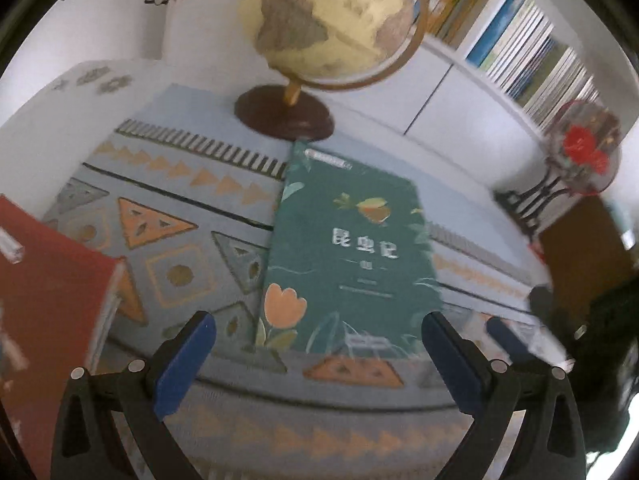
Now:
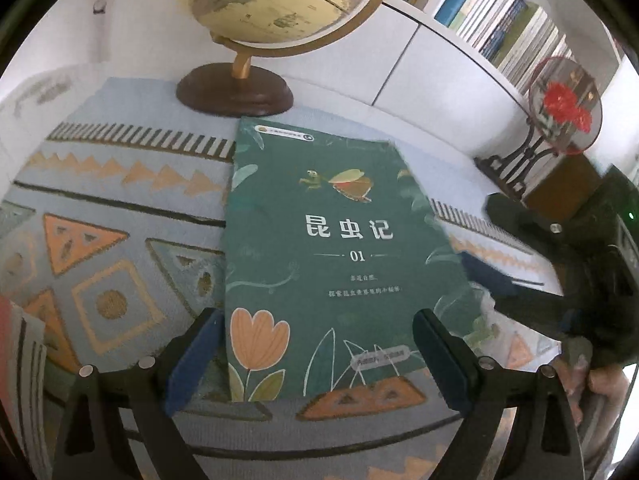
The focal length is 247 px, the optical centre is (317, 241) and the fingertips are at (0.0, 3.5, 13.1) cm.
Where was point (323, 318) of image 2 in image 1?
[332, 303]
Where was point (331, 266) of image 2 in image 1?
[345, 268]
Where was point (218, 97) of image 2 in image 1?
[271, 119]
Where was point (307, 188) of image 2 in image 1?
[338, 207]
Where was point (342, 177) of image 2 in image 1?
[367, 203]
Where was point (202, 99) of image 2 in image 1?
[257, 119]
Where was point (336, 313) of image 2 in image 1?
[342, 302]
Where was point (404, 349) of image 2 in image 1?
[385, 340]
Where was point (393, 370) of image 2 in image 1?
[375, 354]
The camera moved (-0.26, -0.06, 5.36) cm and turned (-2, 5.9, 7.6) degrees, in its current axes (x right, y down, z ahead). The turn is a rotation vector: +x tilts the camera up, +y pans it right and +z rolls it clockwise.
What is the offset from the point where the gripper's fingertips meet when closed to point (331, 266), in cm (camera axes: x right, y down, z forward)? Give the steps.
Same point in image 1: (345, 268)
Lens distortion: small
With the camera's turn undone = (345, 268) rotated by (2, -5.9, -7.6) degrees = (322, 257)
Disparity in x = 322 - 331 = -9 px, too small to triangulate
Depth ~ 14.9 cm
Right of the camera = (x - centre x) * depth / focal length = (331 - 317) * 14.9 / 247 = 0.8 cm
Down from the camera = (y - centre y) * depth / focal length = (266 - 241) * 14.9 / 247 = 1.5 cm
From the fingertips = (right, down, depth) - fingertips = (0.8, 1.5, 14.9) - (0.0, 3.5, 13.1) = (0.8, -2.0, 1.8) cm
Between the fingers? no
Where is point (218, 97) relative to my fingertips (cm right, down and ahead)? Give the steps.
Same point in image 1: (271, 119)
Lens distortion: too large to triangulate
Depth ~ 20.4 cm
Right of the camera ~ -10.0 cm
Down from the camera ~ -14.5 cm
From the fingertips = (right, down, depth) - fingertips = (-10.0, -14.5, 20.4) - (0.0, 3.5, 13.1) = (-10.0, -18.0, 7.3) cm
Between the fingers? no
